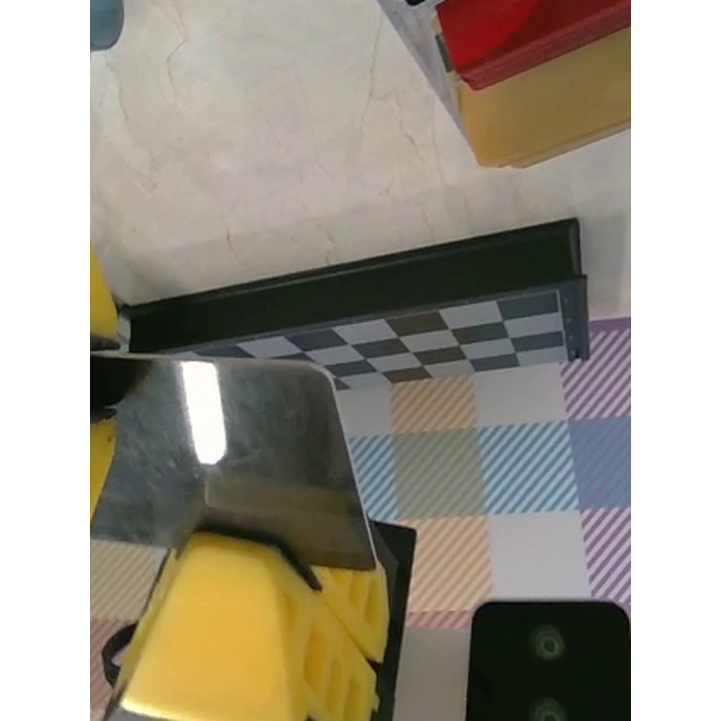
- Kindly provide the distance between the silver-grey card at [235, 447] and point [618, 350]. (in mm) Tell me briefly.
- The distance separating the silver-grey card at [235, 447] and point [618, 350] is roughly 644 mm.
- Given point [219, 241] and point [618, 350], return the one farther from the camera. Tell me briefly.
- Of the two, point [219, 241] and point [618, 350], the farther is point [618, 350].
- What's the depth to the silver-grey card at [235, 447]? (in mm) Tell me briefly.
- In this image, the depth of the silver-grey card at [235, 447] is roughly 99 mm.
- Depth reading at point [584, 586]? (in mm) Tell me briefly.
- The z-distance from the camera to point [584, 586] is 623 mm.
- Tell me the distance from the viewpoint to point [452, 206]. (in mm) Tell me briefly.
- From the viewpoint of this photo, point [452, 206] is 414 mm away.
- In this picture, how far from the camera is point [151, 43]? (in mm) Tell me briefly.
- Measured from the camera, point [151, 43] is 279 mm away.
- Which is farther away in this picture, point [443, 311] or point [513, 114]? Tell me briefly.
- In this photo, of point [443, 311] and point [513, 114], the more distant one is point [443, 311].
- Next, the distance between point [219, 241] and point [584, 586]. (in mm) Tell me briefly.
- The real-world distance between point [219, 241] and point [584, 586] is approximately 456 mm.
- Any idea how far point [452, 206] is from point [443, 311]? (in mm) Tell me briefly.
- The actual distance between point [452, 206] and point [443, 311] is close to 80 mm.
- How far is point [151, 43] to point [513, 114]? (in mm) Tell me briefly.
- Point [513, 114] lies at a distance from point [151, 43] of about 157 mm.
